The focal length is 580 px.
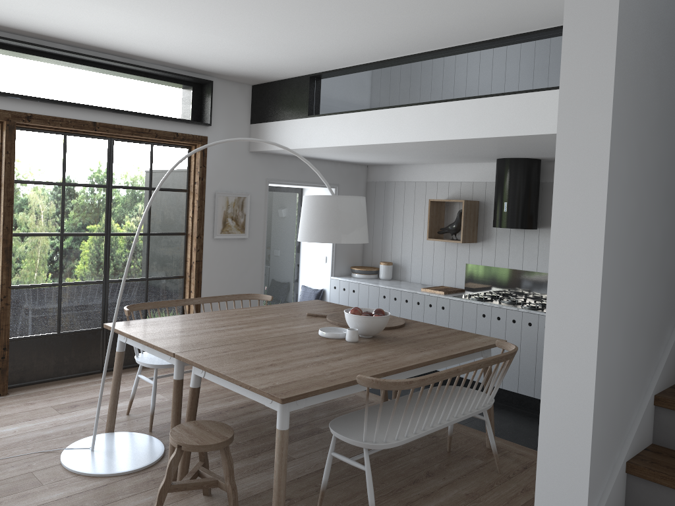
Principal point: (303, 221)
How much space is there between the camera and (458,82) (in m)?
4.39

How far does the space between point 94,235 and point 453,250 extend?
3775mm

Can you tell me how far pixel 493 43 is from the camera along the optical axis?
4141 millimetres

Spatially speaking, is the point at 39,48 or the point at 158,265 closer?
the point at 39,48

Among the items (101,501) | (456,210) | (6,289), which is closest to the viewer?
(101,501)

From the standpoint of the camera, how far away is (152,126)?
538 centimetres

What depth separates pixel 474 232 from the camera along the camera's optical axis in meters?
6.24

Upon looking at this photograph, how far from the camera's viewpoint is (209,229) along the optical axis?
19.2 ft

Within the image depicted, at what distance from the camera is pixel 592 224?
190 centimetres

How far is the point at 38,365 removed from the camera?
4936mm

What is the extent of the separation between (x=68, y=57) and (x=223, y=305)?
2766 millimetres

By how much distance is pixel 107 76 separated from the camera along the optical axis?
5.19m

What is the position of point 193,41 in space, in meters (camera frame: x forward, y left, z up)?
(4.51, 0.86, 1.40)

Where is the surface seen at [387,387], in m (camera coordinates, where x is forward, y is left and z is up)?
(2.76, -0.40, -0.79)

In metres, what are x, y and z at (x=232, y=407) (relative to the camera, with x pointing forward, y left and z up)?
(4.58, 0.56, -1.46)

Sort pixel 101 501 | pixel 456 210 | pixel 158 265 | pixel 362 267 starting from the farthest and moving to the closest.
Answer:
pixel 362 267 → pixel 456 210 → pixel 158 265 → pixel 101 501

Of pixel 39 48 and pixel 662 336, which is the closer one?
pixel 662 336

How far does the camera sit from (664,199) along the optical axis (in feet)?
7.47

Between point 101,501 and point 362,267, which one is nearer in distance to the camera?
point 101,501

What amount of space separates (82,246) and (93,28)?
1.90 m

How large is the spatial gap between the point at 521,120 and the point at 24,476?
12.4 feet

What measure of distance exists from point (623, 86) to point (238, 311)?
331cm

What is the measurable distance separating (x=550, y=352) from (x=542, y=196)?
4118mm
